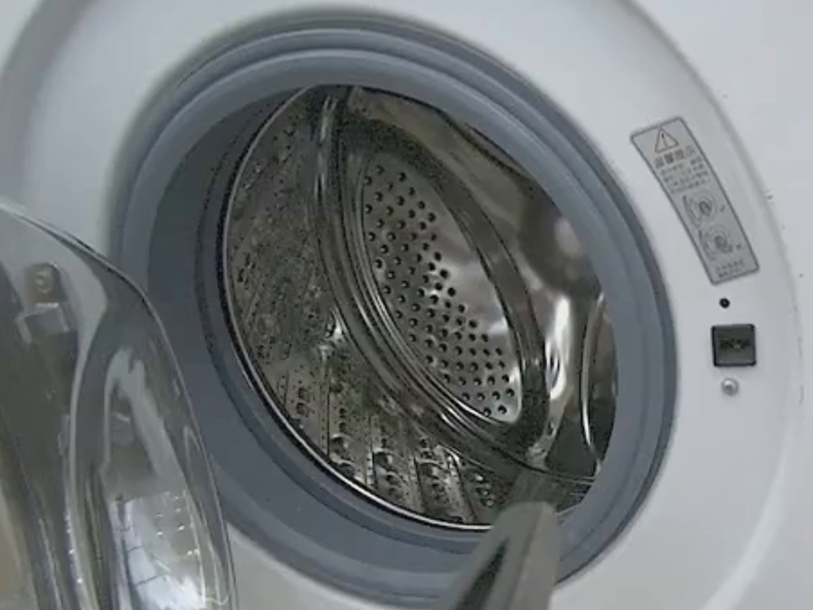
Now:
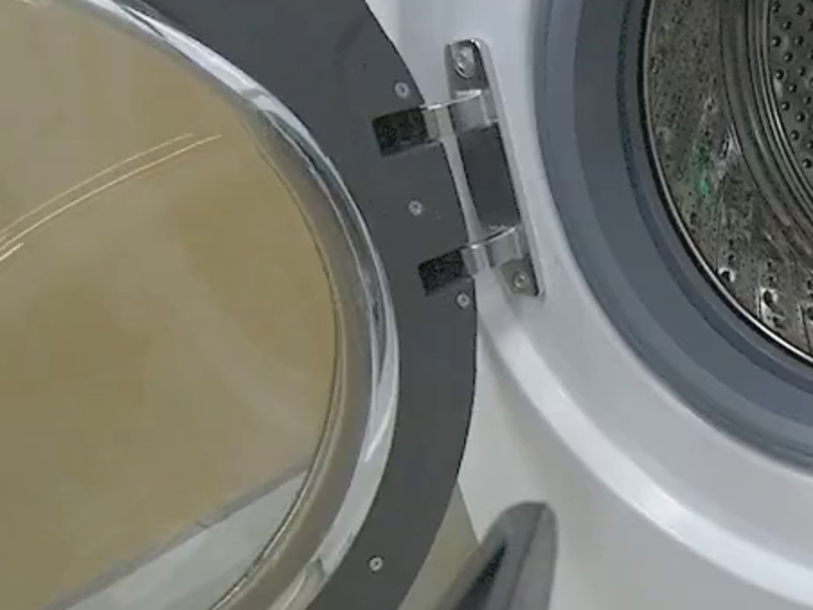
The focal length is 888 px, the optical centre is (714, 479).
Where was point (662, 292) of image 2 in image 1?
[253, 464]
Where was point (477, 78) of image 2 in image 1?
[53, 289]
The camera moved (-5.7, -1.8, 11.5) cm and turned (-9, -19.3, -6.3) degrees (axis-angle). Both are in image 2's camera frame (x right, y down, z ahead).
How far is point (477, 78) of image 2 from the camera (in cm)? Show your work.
Match in image 1: (53, 289)
Lens distortion: too large to triangulate
Depth by eye ≈ 46.4 cm
